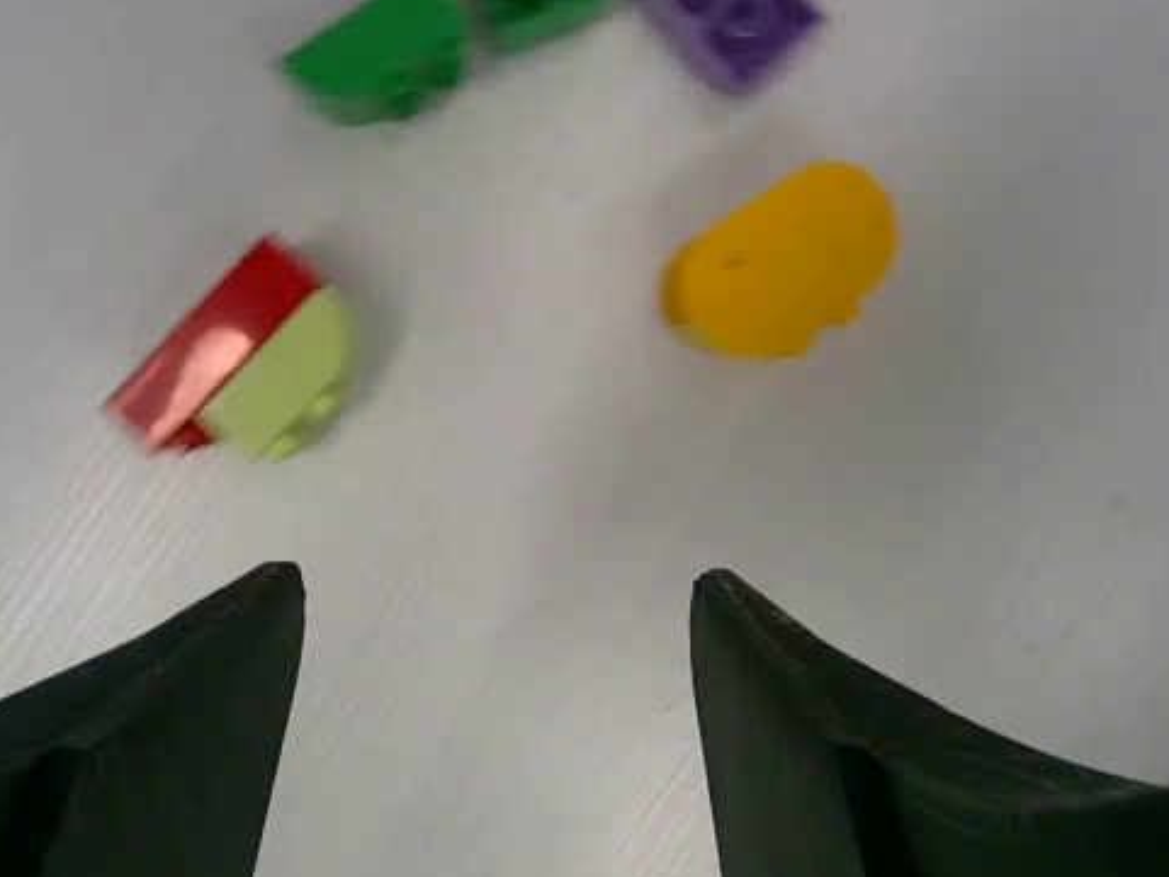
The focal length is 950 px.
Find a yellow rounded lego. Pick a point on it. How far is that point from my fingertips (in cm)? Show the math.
Where the fingertips would meet: at (490, 587), depth ≈ 14.9 cm
Yellow rounded lego: at (786, 268), depth ≈ 25.4 cm
Ahead = object depth - fingertip depth = 25.4 - 14.9 = 10.5 cm
Right of the fingertips ≈ 7.5 cm
Down from the fingertips ≈ -7.4 cm
Total distance = sqrt(ahead^2 + right^2 + down^2) = sqrt(10.5^2 + 7.5^2 + (-7.4)^2) = 14.9 cm
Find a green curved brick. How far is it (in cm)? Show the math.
Position in the image: (392, 57)
Edges: (317, 106), (461, 10)
Size in the image = sqrt((461 - 317)^2 + (106 - 10)^2) = 173 px
Real size ≈ 4.4 cm
Distance from the camera = focal length * real size / size in the image = 950 * 4.4 / 173 = 24.2 cm
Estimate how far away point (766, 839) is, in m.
0.10
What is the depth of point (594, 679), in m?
0.30
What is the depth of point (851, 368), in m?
0.29
